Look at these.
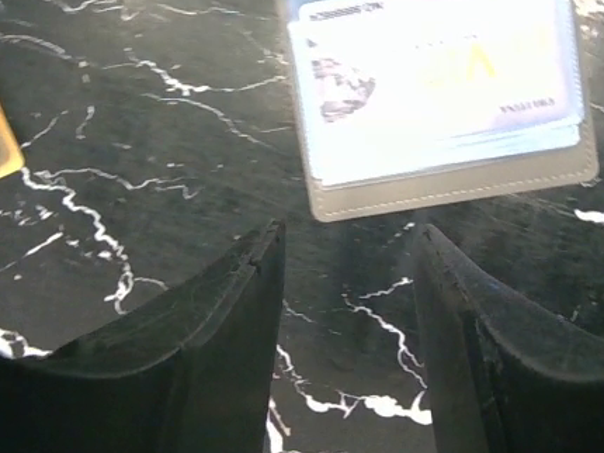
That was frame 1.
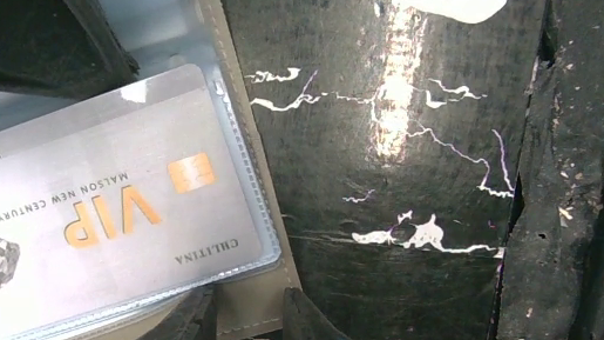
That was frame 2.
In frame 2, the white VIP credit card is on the left.
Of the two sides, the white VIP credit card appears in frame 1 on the right.
